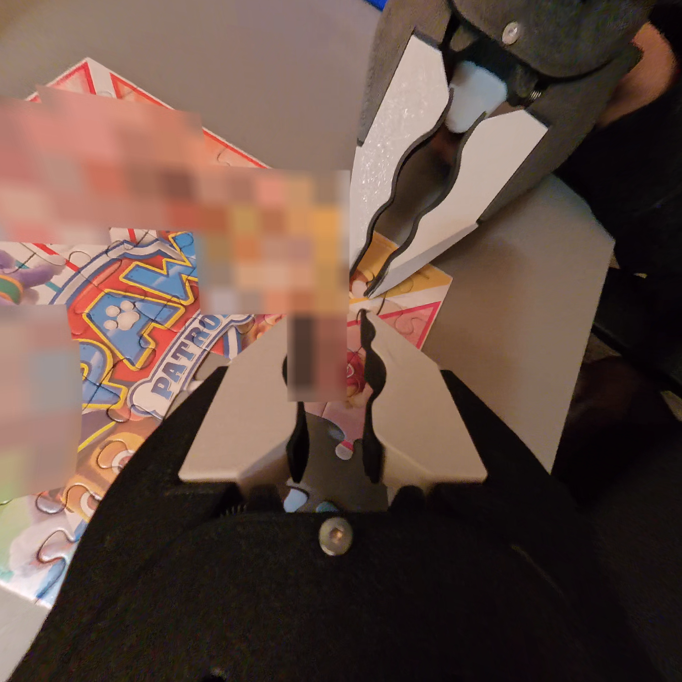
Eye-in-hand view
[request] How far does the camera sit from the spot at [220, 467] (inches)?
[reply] 2.6 in
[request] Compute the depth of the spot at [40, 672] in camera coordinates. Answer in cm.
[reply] 4.0 cm
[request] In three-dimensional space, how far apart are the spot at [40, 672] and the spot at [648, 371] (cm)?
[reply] 42.9 cm
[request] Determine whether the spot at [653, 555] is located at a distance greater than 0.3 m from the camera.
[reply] no
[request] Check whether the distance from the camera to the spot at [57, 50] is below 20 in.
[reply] yes
